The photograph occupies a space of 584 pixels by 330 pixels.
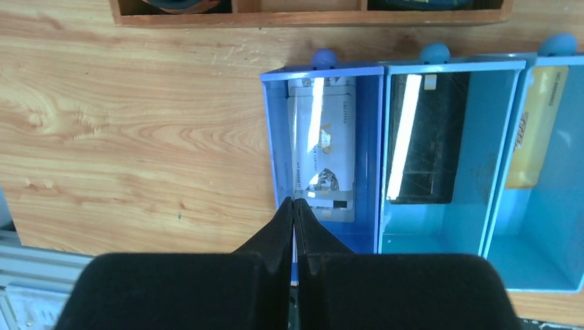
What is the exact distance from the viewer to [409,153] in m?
0.247

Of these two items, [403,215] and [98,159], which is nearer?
[403,215]

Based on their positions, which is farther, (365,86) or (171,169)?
(171,169)

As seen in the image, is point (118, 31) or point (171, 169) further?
point (171, 169)

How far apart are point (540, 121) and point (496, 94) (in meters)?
0.085

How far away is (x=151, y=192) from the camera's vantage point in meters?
0.316

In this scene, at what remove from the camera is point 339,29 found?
23.5 centimetres

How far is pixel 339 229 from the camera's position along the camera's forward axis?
0.954ft

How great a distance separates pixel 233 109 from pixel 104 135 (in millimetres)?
140

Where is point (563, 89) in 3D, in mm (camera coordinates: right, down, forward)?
(206, -61, 227)

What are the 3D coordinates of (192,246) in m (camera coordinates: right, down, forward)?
(-0.119, 0.089, 0.337)

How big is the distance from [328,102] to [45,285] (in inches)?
17.29

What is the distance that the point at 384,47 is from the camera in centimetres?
23.6

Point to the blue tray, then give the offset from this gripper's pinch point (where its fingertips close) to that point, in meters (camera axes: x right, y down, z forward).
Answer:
(375,151), offset (0.055, -0.030, 0.056)

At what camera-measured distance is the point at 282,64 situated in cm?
25.1

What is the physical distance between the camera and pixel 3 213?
36.6 cm

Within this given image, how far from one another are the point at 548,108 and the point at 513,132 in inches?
3.60

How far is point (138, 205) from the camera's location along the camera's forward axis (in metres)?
0.324
